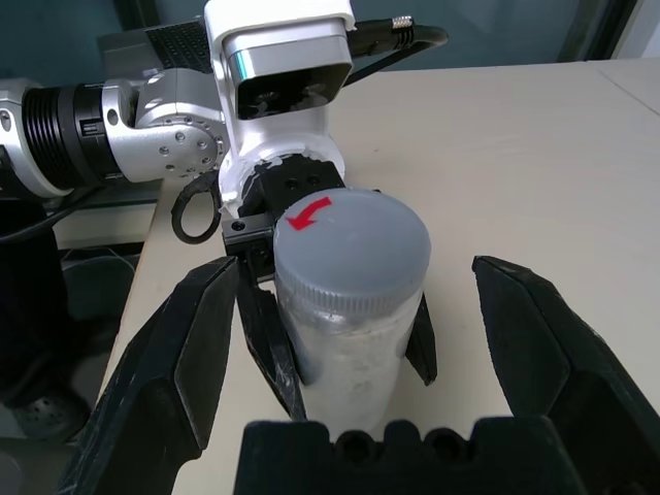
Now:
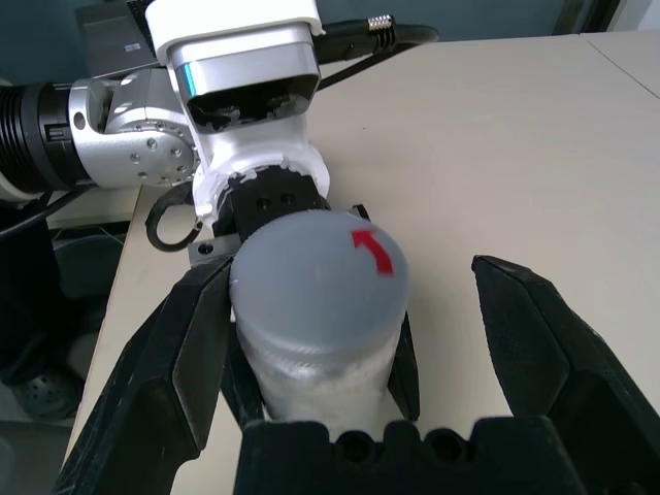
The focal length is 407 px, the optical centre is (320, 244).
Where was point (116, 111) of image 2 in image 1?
[146, 107]
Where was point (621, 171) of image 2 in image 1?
[633, 185]
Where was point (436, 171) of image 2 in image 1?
[448, 185]
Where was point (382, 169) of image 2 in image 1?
[394, 183]
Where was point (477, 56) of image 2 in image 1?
[484, 78]
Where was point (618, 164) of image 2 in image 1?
[629, 178]
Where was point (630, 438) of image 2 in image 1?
on the gripper
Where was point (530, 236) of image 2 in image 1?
[545, 247]
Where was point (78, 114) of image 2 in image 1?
[111, 111]
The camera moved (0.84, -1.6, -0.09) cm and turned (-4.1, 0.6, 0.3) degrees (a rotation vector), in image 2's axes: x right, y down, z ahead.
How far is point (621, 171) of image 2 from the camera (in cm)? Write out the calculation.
Same point in image 1: (633, 185)
Lens distortion: too large to triangulate
Depth: about 38.8 cm
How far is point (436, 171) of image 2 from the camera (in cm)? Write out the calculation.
Same point in image 1: (448, 185)
Lens distortion: small
Without the rotation = (448, 185) rotated by (4.1, -0.6, -0.3) degrees = (445, 154)
Parallax in y = 154 - 171 = -17 px
Pixels from centre = 154 - 244 = -90 px
Depth = (focal length * move down - pixels from centre * move ahead) / parallax = (407 * (-1.6) - (-90) * (-0.09)) / (-17) = (-651.2 - 8.1) / (-17) = -659.3 / (-17) = 38.8 cm
